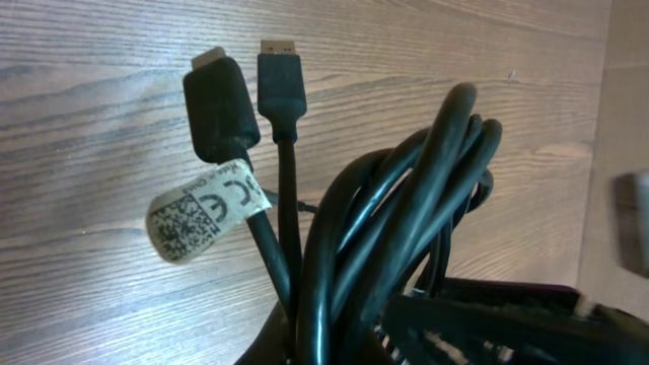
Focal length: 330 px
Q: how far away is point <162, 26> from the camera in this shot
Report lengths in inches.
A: 10.3 inches
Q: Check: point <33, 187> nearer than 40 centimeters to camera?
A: yes
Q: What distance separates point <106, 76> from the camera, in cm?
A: 24.7 centimeters
